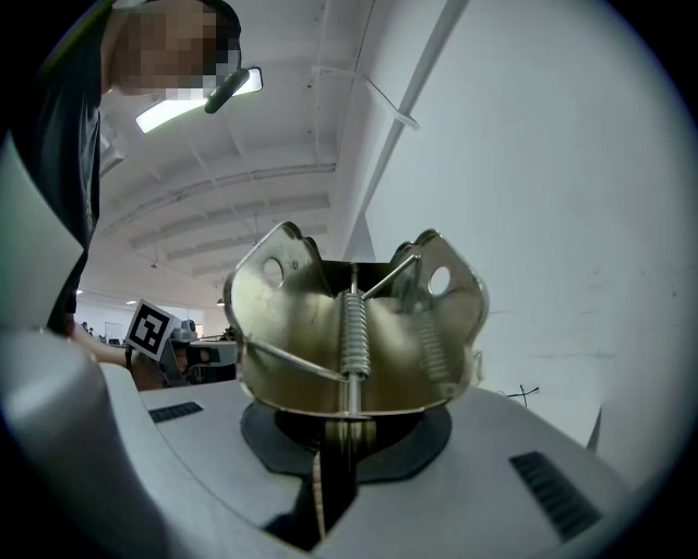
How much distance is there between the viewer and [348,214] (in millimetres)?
2234

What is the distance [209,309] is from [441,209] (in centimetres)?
803.5

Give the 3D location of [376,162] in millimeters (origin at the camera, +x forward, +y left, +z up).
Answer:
(1081, -192, 870)

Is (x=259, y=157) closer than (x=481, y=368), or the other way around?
(x=481, y=368)

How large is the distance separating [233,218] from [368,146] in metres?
3.44

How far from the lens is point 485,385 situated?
0.50m

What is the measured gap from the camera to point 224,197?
2.62 meters

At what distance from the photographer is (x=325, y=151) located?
2.15 m

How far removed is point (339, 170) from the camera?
229.4 centimetres

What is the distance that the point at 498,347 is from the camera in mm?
463

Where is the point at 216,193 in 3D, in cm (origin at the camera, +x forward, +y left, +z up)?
(245.7, 261.5, 163.1)

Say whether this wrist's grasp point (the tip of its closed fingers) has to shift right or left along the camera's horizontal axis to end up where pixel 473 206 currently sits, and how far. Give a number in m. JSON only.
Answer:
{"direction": "right", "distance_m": 0.474}

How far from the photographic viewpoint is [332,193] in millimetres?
3124

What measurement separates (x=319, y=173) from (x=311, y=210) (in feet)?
3.90

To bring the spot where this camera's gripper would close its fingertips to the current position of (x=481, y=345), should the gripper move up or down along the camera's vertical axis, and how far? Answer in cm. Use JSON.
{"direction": "down", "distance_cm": 22.6}

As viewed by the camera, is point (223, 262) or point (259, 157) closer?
point (259, 157)

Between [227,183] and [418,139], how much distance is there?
2.81m

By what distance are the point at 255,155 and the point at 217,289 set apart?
595.0 centimetres

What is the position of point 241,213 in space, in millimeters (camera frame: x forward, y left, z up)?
(3193, 2490, 1462)

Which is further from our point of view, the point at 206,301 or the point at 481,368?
the point at 206,301

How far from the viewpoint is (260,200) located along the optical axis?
122.01 inches

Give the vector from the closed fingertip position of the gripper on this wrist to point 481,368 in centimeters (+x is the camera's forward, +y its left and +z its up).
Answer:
(43.0, -55.9, -33.1)

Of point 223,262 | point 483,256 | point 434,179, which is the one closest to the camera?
point 483,256

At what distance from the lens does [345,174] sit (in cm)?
207.6

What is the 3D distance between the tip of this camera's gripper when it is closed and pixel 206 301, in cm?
803.3

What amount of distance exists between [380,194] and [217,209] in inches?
144.65

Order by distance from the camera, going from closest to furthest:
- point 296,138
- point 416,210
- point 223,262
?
point 416,210, point 296,138, point 223,262
